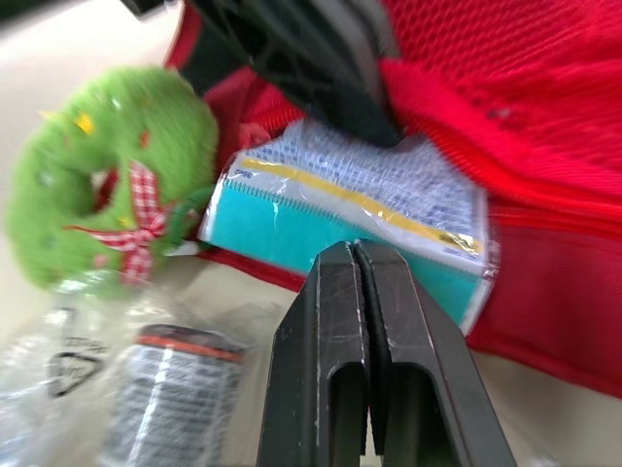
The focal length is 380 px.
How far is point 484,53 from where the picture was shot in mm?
118

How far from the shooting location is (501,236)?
4.13 inches

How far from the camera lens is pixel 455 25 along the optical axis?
11.8 cm

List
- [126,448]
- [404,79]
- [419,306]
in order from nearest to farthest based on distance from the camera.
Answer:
[419,306]
[126,448]
[404,79]

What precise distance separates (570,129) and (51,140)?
0.17 metres

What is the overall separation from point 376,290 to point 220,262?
0.228ft

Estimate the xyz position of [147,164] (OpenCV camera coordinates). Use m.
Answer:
(-0.054, -0.023, 0.126)

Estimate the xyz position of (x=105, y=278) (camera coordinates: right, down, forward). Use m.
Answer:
(-0.067, 0.015, 0.124)

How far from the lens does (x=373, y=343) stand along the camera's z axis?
0.06 m

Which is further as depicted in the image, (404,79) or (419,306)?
(404,79)

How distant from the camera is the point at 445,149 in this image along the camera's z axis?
113 mm

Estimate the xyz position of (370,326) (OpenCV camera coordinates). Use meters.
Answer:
(0.011, 0.016, 0.065)

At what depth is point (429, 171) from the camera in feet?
0.35

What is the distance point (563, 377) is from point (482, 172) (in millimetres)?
57

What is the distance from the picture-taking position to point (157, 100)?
0.13 meters

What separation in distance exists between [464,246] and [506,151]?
3.8cm

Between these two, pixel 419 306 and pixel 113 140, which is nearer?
pixel 419 306

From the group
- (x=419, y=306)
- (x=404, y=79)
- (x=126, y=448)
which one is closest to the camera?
(x=419, y=306)

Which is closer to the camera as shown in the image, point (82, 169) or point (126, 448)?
point (126, 448)

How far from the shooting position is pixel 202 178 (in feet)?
0.44

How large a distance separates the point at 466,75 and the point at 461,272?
68mm

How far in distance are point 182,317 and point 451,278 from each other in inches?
3.02

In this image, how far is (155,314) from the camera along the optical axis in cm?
11.3
